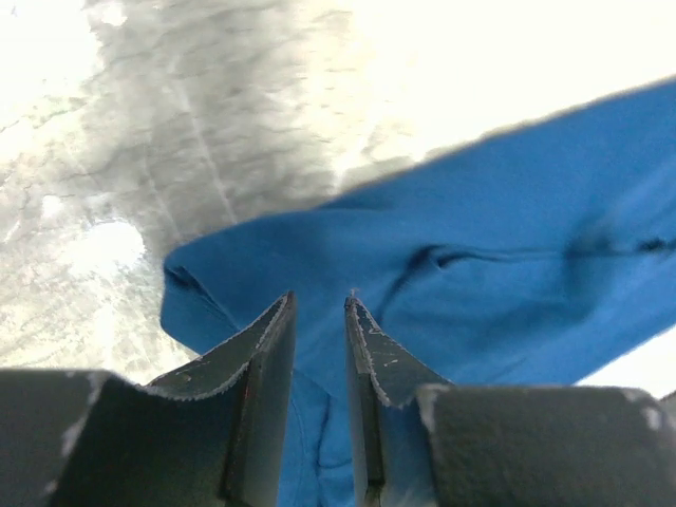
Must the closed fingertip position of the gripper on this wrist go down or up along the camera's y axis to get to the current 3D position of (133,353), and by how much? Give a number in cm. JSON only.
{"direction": "down", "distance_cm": 2.5}

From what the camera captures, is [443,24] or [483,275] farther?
[483,275]

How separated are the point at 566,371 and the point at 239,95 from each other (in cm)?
30.7

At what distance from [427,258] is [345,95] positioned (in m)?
0.08

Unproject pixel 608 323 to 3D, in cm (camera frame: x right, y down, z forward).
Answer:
(21.0, 5.2, 31.5)

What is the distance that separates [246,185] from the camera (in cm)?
17.0

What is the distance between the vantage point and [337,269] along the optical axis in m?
0.18

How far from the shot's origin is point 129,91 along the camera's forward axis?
141mm

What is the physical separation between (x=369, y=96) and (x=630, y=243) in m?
0.20

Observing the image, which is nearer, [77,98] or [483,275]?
[77,98]

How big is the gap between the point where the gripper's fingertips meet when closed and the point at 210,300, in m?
0.05

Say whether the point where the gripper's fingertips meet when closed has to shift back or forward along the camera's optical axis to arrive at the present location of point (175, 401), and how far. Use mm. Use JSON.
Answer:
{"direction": "back", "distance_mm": 105}

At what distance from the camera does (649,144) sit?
0.23m

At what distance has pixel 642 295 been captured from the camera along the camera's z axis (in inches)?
12.60

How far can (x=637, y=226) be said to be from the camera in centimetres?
25.8

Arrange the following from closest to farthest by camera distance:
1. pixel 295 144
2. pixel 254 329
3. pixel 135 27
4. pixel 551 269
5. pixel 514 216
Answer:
pixel 254 329 < pixel 135 27 < pixel 295 144 < pixel 514 216 < pixel 551 269

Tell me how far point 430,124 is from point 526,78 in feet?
0.18

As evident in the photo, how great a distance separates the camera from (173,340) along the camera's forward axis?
0.613 feet

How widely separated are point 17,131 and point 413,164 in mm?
154

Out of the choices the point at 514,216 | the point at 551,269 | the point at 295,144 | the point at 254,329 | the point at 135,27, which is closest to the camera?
the point at 254,329

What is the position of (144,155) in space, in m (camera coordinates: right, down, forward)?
(-0.071, -0.037, 0.151)

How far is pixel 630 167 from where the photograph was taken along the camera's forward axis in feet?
0.77

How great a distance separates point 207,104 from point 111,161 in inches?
1.58

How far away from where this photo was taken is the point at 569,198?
0.721 ft

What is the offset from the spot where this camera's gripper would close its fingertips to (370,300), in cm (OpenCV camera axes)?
(2.2, 0.4, 4.9)

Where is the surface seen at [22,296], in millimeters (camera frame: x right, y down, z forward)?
(-119, 15, 155)

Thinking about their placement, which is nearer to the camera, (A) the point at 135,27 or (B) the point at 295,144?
(A) the point at 135,27
